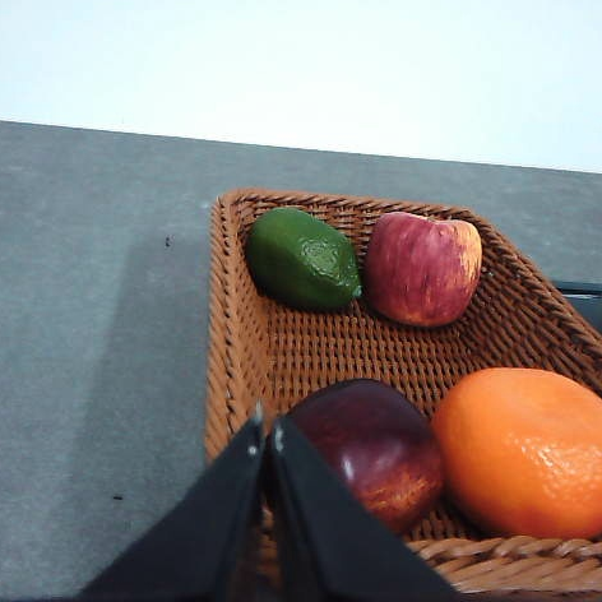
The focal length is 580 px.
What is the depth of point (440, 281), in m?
0.339
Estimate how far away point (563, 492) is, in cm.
20.6
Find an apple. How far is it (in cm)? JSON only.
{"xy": [421, 265], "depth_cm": 33.8}
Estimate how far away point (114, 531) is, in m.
0.239
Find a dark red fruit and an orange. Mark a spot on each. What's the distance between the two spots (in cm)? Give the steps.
Dark red fruit: pixel (373, 449), depth ≈ 20.2 cm
Orange: pixel (535, 452), depth ≈ 21.3 cm
Gap across the image ≈ 6.1 cm
Depth gap = 21.3 − 20.2 = 1.1 cm
Total distance = √(gap across the image² + depth gap²) = √(6.1² + 1.1²) = 6.2 cm
